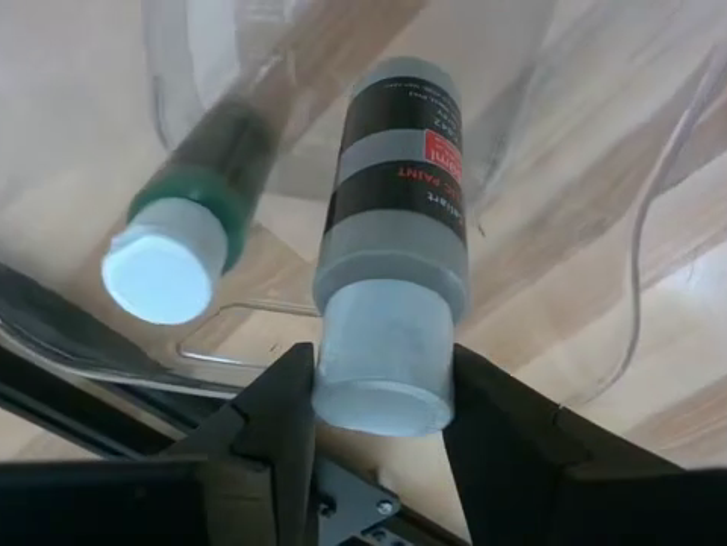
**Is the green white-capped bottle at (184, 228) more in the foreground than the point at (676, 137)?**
Yep

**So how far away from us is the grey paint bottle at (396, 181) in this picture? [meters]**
Roughly 0.108 m

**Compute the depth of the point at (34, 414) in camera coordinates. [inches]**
Roughly 10.5 in

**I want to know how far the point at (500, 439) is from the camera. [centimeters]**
Roughly 7.4 cm

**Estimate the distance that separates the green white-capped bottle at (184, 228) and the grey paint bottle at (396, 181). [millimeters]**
Roughly 53 mm

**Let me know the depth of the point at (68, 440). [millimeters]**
Roughly 277 mm

